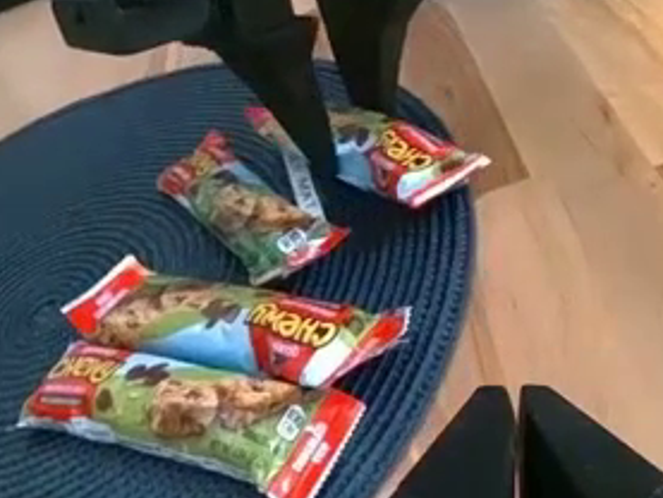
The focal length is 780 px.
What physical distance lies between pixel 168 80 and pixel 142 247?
0.152 metres

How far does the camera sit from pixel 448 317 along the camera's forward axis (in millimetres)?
274

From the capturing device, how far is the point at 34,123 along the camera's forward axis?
50.7 centimetres

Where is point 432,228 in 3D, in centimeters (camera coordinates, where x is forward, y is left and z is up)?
(31.0, -3.9, 0.8)

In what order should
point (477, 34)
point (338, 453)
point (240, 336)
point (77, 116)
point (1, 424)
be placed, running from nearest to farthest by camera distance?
point (338, 453)
point (240, 336)
point (1, 424)
point (477, 34)
point (77, 116)

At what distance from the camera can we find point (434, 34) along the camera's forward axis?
422mm

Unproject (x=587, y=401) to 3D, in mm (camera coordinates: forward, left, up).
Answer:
(231, -76, -45)

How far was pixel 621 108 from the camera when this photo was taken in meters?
0.326

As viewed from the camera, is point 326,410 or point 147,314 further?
point 147,314

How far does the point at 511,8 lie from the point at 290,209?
18.0 cm

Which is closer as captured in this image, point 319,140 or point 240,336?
point 240,336

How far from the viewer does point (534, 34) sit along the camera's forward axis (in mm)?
389

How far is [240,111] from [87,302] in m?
0.144

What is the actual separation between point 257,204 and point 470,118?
10.3 centimetres

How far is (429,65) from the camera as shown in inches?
15.82

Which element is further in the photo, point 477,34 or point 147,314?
point 477,34

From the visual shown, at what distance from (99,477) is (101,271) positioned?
0.113 m

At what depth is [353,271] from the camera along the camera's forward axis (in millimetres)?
308

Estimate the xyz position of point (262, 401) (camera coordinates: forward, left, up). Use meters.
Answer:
(0.253, 0.021, -0.047)

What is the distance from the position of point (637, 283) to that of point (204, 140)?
0.730 ft

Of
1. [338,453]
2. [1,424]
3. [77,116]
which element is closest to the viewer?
[338,453]

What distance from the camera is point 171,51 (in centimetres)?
51.7

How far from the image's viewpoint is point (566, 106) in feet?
1.111
